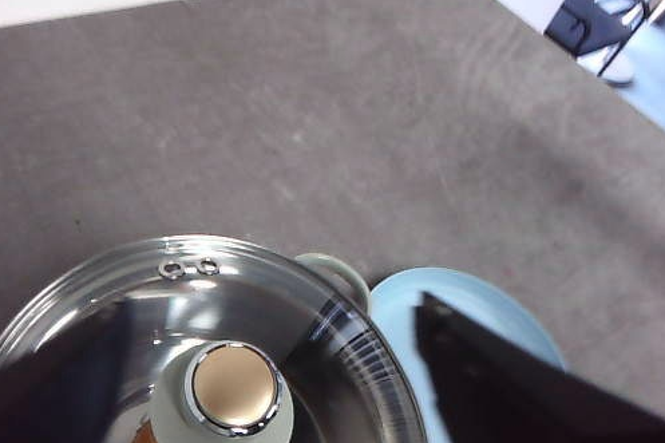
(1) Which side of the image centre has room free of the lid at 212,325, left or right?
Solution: right
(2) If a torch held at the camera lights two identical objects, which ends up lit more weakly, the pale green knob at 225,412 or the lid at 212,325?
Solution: the lid
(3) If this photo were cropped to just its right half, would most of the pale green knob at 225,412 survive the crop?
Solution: no
